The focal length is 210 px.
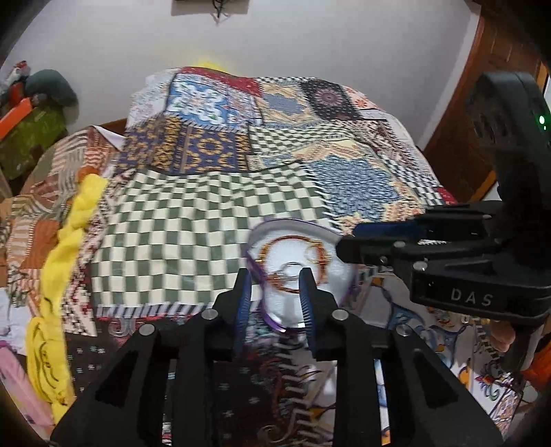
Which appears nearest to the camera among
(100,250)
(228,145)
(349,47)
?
(100,250)

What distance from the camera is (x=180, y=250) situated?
0.596 ft

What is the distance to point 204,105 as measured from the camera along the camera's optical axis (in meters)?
0.36

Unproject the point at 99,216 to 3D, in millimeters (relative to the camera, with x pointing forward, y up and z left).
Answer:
(209, 6, 237)

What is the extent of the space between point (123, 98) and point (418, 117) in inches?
91.76

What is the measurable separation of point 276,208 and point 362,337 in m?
0.18

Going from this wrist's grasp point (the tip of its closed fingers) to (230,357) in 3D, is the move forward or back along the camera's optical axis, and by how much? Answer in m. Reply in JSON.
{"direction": "back", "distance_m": 0.067}

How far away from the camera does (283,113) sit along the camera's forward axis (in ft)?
1.61

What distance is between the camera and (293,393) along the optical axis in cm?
11.7

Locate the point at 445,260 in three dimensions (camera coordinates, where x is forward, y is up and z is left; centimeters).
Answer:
(7.4, -1.8, -7.8)

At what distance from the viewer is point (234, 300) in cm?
8.9

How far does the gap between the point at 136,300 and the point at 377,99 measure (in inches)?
69.78

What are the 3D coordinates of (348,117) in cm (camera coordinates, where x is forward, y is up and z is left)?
(53.3, 30.2, -20.8)

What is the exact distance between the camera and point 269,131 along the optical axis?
1.315 feet

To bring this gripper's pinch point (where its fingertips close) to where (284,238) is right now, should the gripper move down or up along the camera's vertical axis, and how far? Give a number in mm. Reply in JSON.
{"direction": "up", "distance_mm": 20}

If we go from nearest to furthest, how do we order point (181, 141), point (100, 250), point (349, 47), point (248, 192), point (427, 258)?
point (427, 258) → point (100, 250) → point (248, 192) → point (181, 141) → point (349, 47)

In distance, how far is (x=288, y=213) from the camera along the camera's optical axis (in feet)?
0.75

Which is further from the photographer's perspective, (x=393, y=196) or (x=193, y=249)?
(x=393, y=196)

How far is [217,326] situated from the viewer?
7.3 cm

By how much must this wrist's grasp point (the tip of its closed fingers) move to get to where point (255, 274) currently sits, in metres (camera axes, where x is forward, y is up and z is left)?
(0.042, -0.009, 0.017)

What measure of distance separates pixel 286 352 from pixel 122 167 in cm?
35.1

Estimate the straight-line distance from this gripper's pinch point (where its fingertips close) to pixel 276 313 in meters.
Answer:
0.04

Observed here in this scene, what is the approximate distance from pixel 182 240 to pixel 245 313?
0.12m

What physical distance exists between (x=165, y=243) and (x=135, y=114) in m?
0.34

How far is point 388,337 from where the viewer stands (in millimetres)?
61

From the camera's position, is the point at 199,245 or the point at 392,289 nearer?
the point at 392,289

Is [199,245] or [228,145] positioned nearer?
[199,245]
